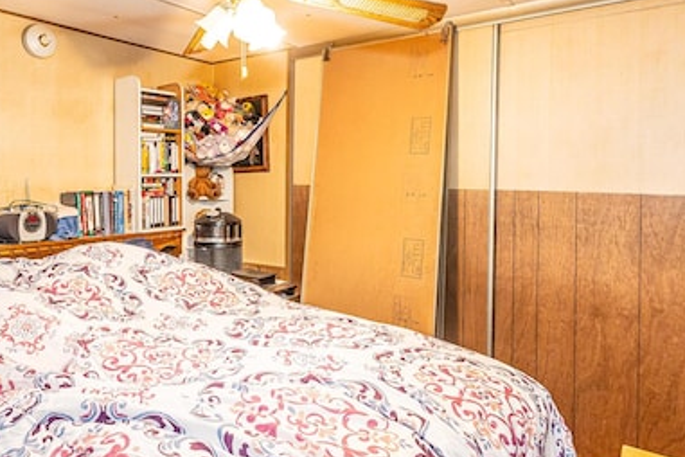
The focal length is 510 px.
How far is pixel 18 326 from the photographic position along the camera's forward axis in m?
1.70

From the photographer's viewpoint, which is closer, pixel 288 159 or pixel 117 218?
pixel 117 218

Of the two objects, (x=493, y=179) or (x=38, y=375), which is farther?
(x=493, y=179)

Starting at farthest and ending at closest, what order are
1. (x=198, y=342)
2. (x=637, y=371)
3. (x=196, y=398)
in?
(x=637, y=371) > (x=198, y=342) > (x=196, y=398)

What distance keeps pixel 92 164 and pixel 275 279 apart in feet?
4.76

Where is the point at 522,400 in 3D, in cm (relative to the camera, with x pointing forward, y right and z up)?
(167, 50, -49)

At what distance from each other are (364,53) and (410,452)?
2.57m

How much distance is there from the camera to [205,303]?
90.5 inches

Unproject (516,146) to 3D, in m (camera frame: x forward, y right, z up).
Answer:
(2.97, 0.94, 0.47)

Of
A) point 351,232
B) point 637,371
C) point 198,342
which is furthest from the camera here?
point 351,232

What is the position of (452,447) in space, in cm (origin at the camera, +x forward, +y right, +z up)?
(134, 24, -51)

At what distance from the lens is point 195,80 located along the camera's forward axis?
3.69 meters

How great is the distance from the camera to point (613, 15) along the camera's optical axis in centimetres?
265

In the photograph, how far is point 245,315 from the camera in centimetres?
221

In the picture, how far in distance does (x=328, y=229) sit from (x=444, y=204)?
752 mm

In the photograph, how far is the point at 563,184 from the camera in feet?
9.42

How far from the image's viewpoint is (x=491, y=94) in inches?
118

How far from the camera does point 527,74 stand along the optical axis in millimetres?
2893

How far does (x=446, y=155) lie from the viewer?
3.13 m

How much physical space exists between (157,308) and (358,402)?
1121 millimetres

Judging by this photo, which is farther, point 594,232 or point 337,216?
point 337,216

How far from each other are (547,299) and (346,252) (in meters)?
1.13

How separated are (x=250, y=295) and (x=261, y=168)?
4.81 ft
